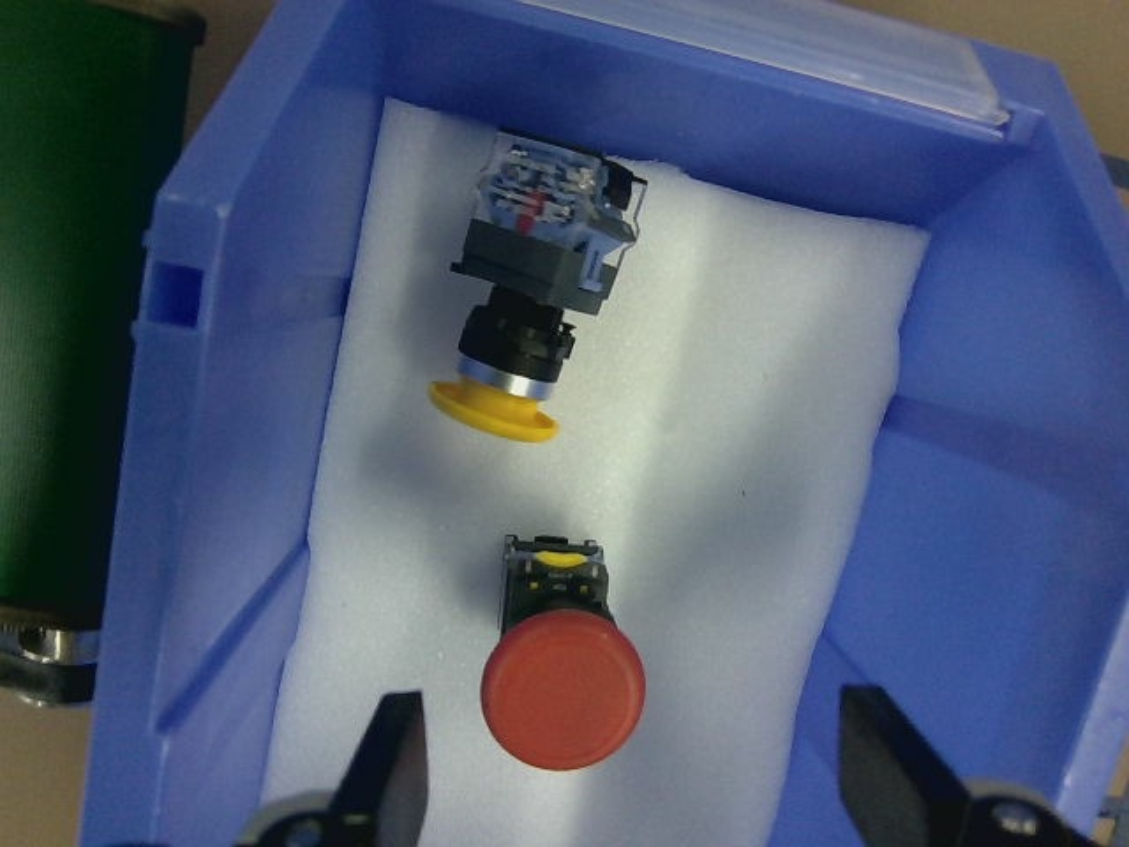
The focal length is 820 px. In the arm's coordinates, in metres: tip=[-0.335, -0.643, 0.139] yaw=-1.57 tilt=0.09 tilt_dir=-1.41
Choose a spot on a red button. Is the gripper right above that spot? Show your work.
Red button: pixel (561, 680)
Where the gripper would land: (608, 662)
Offset right in the image ≈ -0.011 m
Offset up in the image ≈ -0.004 m
Image right, in the arm's axes = (cos(yaw), sin(yaw)) = (cos(-1.57), sin(-1.57)) = (0.001, -1.000)
Image up, in the arm's axes = (-sin(yaw), cos(yaw)) = (1.000, 0.001)
Move = offset right * image right + offset up * image up = -0.011 * (0.001, -1.000) + (-0.004) * (1.000, 0.001) = (-0.004, 0.011) m
New position = tip + move = (-0.335, -0.643) + (-0.004, 0.011) = (-0.339, -0.632) m
Distance to move = sqrt((-0.004)^2 + 0.011^2) = 0.012 m
Lined up (within 0.02 m)? 0.012 < 0.02, so yes
